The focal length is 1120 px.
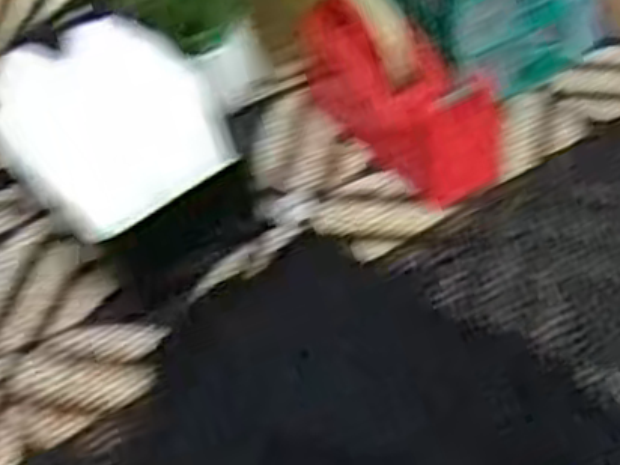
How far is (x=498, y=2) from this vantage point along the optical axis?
0.744 meters

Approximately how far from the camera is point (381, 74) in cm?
73.0

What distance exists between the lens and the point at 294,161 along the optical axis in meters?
0.774

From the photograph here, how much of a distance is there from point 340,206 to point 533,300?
0.147 meters

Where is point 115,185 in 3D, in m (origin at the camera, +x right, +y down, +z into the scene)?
(-0.115, -0.028, 0.671)

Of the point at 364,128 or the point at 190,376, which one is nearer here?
the point at 190,376

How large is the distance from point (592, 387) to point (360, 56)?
266mm

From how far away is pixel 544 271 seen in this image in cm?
67.7

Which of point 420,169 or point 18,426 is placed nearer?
point 18,426

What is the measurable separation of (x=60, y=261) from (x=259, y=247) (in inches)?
5.16

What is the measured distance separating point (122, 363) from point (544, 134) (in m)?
0.322

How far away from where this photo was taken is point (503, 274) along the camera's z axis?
682mm

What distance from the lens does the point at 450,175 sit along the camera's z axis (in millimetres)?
739

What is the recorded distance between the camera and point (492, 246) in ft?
2.315

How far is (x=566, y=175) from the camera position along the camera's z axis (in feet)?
2.418

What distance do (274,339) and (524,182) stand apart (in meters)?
0.214

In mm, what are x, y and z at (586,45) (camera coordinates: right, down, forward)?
(201, -135, 796)

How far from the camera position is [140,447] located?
622mm

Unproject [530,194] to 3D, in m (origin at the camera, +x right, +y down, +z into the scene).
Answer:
(0.146, -0.025, 0.734)

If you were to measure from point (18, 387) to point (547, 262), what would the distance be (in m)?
0.324

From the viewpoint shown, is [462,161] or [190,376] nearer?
[190,376]
